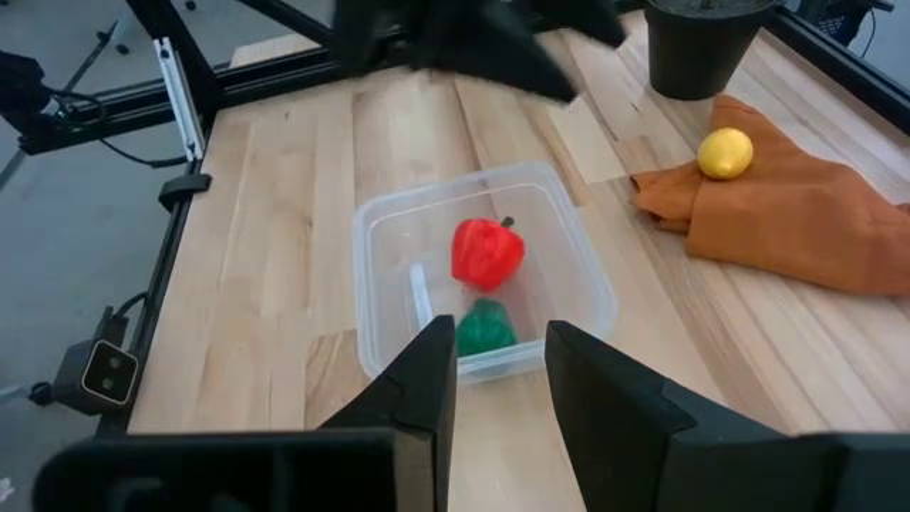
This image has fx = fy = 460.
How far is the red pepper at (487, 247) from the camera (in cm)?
35.9
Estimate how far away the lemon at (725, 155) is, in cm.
42.3
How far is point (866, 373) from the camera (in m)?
0.31
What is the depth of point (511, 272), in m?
0.37
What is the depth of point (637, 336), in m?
0.35
